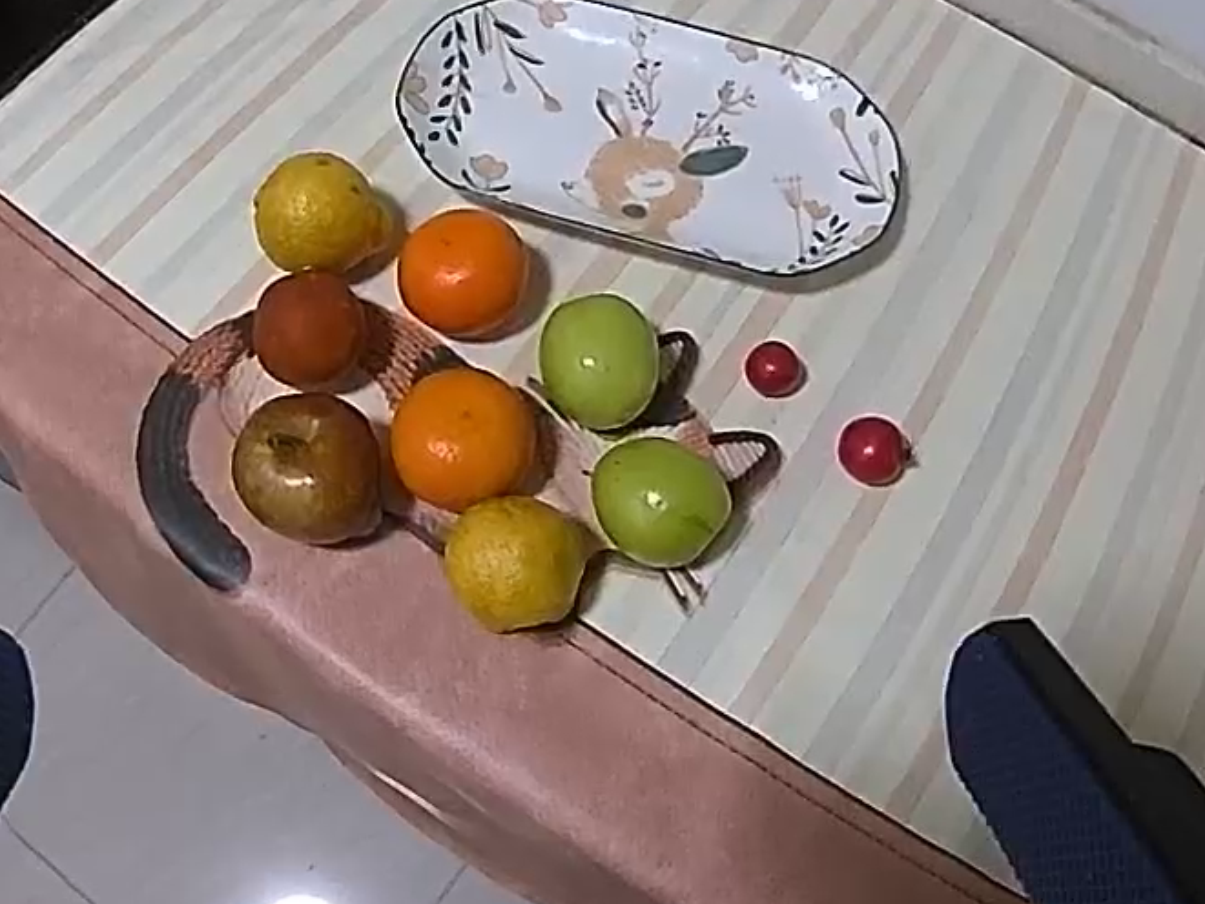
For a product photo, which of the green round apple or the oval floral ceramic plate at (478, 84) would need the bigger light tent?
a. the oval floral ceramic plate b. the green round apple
a
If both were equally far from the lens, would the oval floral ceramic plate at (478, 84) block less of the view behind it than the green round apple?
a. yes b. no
b
